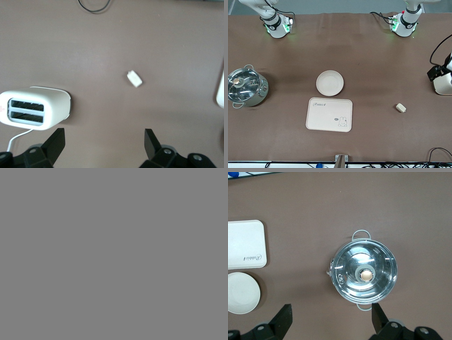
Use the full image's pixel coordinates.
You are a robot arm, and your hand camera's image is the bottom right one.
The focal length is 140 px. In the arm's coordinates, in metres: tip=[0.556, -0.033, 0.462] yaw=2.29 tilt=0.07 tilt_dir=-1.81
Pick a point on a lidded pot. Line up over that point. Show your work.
Lidded pot: pixel (365, 271)
Going straight down, the gripper lands at: (341, 265)
Gap right in the picture ~ 0.082 m
Gap up in the picture ~ -0.008 m
Picture right, in the arm's axes = (cos(yaw), sin(yaw)) = (cos(2.29), sin(2.29)) = (-0.659, 0.752)
Picture up, in the arm's axes = (-sin(yaw), cos(yaw)) = (-0.752, -0.659)
Move = gap right * picture right + gap up * picture up = 0.082 * (-0.659, 0.752) + (-0.008) * (-0.752, -0.659) = (-0.048, 0.067) m
Goal = tip + move = (0.556, -0.033) + (-0.048, 0.067) = (0.508, 0.034) m
Distance to move = sqrt((-0.048)**2 + 0.067**2) = 0.082 m
Lined up before moving (within 0.02 m)? 0.082 >= 0.02, so no
